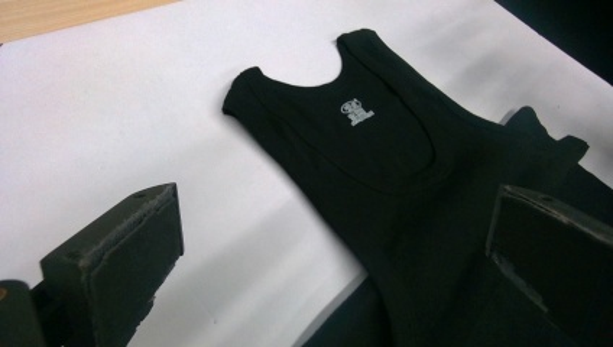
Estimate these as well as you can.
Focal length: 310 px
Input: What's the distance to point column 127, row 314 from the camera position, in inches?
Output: 2.6 in.
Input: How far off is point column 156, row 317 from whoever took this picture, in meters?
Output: 0.171 m, roughly.
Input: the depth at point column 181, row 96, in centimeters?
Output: The depth is 24.7 cm.
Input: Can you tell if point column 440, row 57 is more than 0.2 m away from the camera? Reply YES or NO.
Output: YES
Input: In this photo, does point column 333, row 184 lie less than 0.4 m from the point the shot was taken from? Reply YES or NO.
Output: YES
